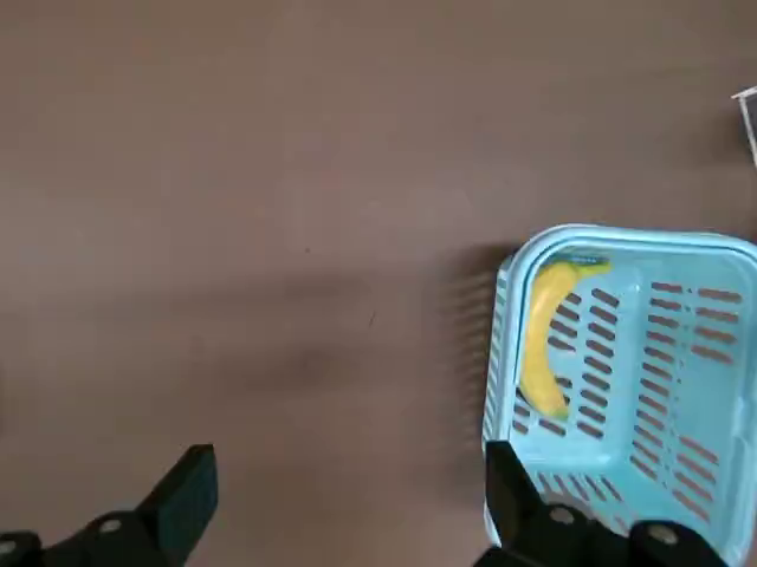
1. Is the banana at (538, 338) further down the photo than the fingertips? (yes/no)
No.
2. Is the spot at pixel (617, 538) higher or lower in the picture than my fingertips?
In the picture, the spot at pixel (617, 538) appears lower than the fingertips.
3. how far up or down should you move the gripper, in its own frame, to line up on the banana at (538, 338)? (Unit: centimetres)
The gripper's vertical error to the banana at (538, 338), expressed in its own frame, is 3.4 centimetres down.
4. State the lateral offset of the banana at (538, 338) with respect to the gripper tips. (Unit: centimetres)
16.7 centimetres right, roughly.
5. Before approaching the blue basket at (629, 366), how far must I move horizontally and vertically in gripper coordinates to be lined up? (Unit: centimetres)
Move the gripper 27.4 centimetres right and 7.0 centimetres down.
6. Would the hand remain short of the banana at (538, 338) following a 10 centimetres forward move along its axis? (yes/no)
yes
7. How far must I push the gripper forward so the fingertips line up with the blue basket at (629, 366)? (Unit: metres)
0.325 metres more.
